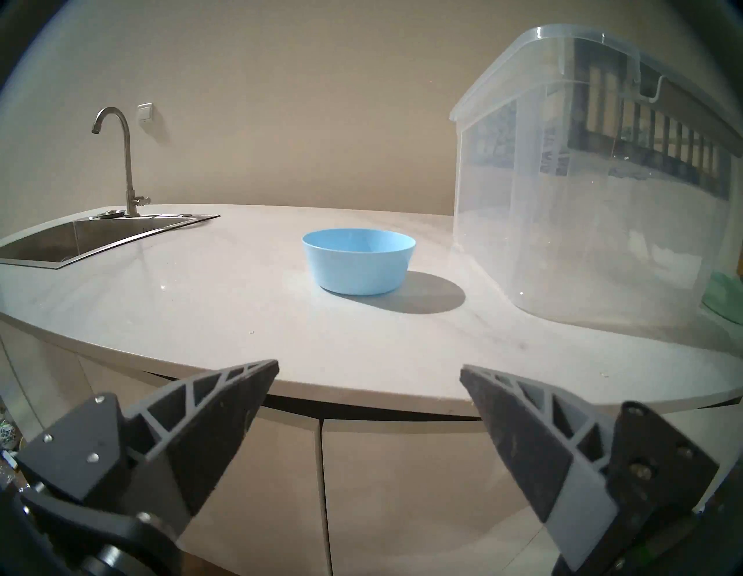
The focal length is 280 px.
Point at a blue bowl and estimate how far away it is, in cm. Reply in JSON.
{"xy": [357, 260], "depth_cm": 24.6}
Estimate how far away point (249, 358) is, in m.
0.174
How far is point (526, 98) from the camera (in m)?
0.208
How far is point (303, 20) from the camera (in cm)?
88.4
